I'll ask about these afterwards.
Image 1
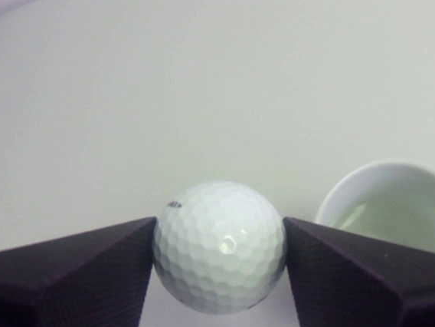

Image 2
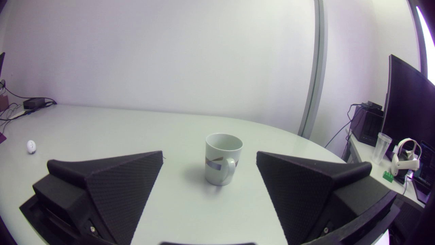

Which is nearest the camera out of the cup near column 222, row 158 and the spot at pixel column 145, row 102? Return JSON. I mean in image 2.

{"value": "cup near column 222, row 158"}

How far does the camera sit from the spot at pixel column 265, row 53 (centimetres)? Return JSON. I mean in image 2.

{"value_cm": 74.6}

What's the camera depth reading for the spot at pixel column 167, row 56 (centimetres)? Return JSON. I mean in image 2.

{"value_cm": 70.8}

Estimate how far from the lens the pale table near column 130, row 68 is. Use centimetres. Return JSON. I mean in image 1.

{"value_cm": 38.6}

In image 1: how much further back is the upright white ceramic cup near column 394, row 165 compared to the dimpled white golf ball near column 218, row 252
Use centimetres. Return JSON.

{"value_cm": 4.0}

